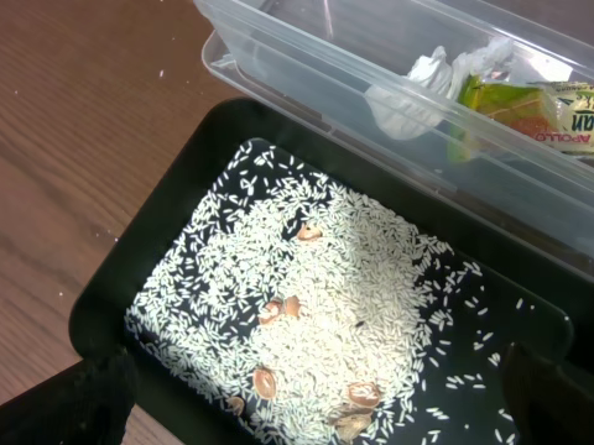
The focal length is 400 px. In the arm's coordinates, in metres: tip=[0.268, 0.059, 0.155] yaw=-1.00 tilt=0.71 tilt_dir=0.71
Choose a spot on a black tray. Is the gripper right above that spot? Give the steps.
Black tray: at (241, 121)
Where the gripper would land: (341, 340)
Offset right in the picture ~ -0.066 m
Offset up in the picture ~ 0.143 m
Picture right, in the arm's axes = (cos(yaw), sin(yaw)) = (cos(-1.00), sin(-1.00)) = (0.540, -0.841)
Picture up, in the arm's axes = (-sin(yaw), cos(yaw)) = (0.841, 0.540)
Move = offset right * picture right + offset up * picture up = -0.066 * (0.540, -0.841) + 0.143 * (0.841, 0.540) = (0.085, 0.133) m
Goal = tip + move = (0.268, 0.059) + (0.085, 0.133) = (0.353, 0.192) m
Length of the move = sqrt(0.085**2 + 0.133**2) = 0.158 m
Lined up (within 0.02 m)? 0.158 >= 0.02, so no
